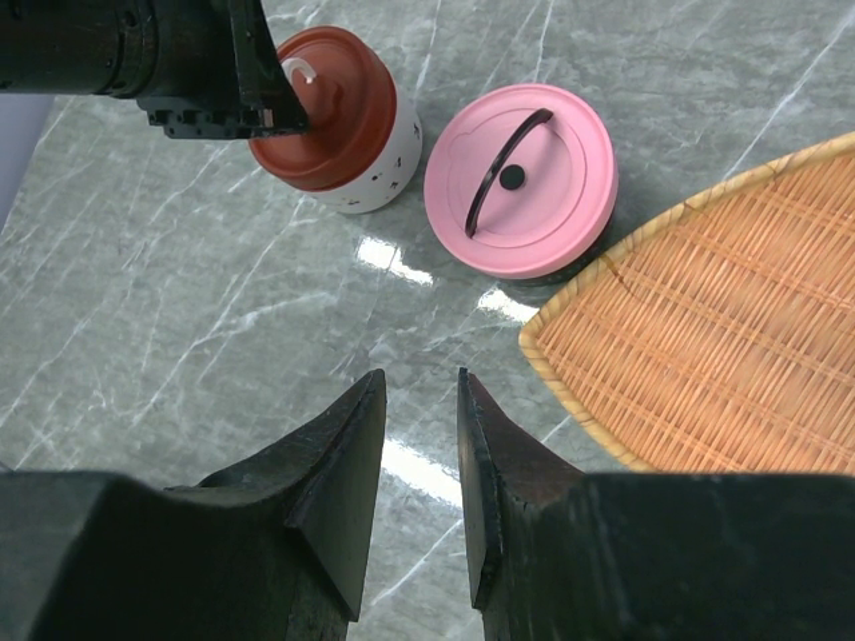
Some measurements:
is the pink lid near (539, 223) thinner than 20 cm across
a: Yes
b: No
a
